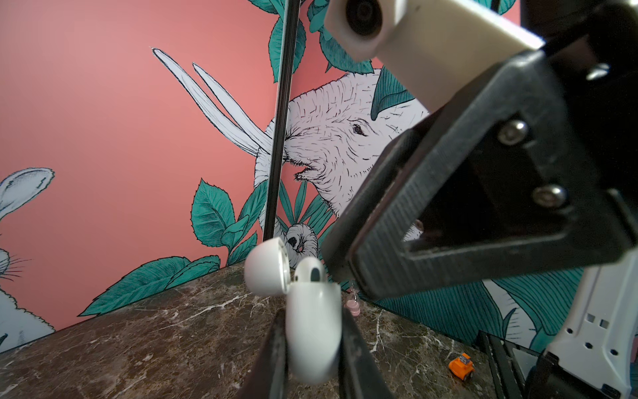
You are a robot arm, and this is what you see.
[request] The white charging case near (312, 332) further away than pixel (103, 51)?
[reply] No.
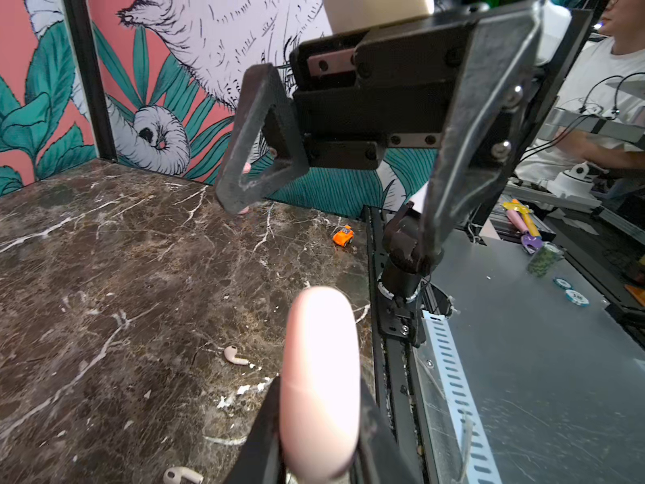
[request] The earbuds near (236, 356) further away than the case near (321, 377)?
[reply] Yes.
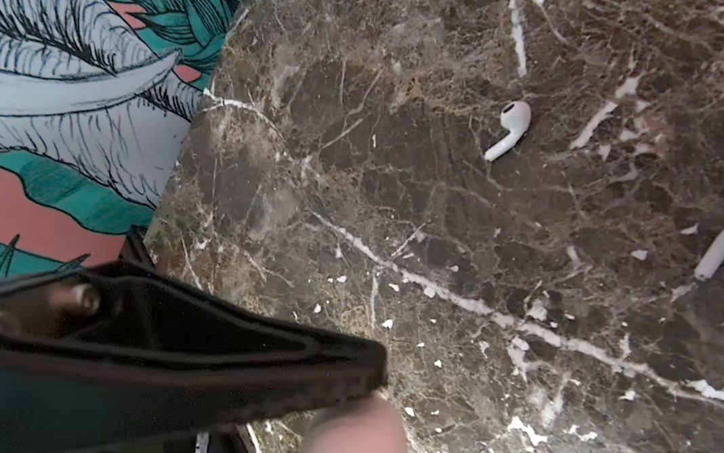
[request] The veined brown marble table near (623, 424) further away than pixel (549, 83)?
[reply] No.
